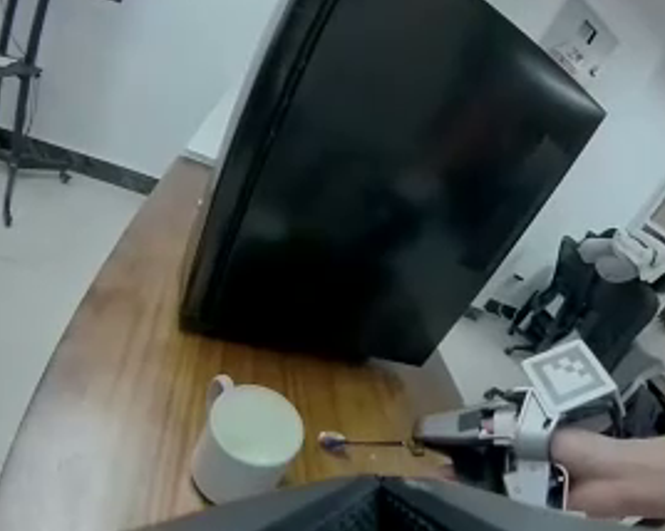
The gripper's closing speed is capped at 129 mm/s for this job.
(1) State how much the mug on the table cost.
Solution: Can't tell from the photo.
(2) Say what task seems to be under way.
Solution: Someone seems to be using a hand-held gripper to handle a small spoon-like utensil near a mug.
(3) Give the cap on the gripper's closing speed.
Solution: 129 mm/s
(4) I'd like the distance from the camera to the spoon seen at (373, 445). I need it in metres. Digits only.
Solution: 0.445
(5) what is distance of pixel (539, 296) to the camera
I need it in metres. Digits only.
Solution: 2.620
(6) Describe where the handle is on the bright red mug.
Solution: The mug is white, not red.
